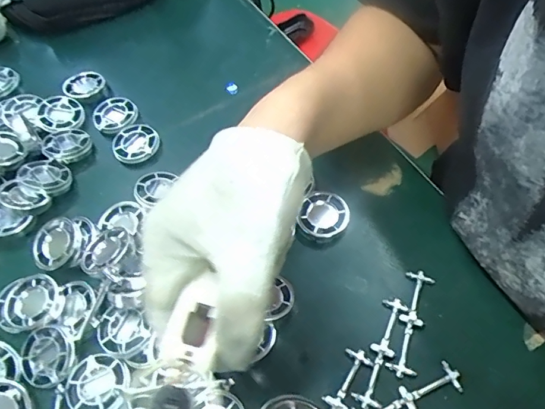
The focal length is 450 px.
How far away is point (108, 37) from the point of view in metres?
0.505

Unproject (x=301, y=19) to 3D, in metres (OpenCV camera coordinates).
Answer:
(0.058, -0.374, 0.914)

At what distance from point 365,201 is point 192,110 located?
7.06 inches

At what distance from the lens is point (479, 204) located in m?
0.295

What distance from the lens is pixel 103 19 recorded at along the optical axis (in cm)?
51.3

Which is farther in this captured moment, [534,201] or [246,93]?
[246,93]

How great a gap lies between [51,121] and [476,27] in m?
0.358

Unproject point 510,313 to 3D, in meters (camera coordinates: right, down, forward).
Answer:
(0.156, 0.072, 0.291)

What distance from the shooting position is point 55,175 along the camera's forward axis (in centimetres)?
38.1

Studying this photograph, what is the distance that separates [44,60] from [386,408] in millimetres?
489

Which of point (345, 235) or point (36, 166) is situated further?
point (36, 166)

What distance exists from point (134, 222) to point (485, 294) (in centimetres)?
25.9

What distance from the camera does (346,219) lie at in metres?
0.333

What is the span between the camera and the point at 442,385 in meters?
0.273

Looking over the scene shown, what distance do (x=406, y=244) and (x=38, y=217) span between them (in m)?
0.287

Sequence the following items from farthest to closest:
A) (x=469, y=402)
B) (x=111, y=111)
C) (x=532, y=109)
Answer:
(x=111, y=111) > (x=469, y=402) > (x=532, y=109)

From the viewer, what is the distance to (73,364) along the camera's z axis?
29.9cm

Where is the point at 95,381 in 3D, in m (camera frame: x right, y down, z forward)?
(-0.113, 0.113, 0.293)

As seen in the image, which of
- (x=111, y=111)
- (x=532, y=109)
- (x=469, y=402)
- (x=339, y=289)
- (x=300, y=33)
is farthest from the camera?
(x=300, y=33)

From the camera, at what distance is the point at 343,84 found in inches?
11.51

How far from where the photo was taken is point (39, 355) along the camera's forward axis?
0.301 metres

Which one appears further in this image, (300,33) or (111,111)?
(300,33)

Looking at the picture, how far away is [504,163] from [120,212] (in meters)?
0.272
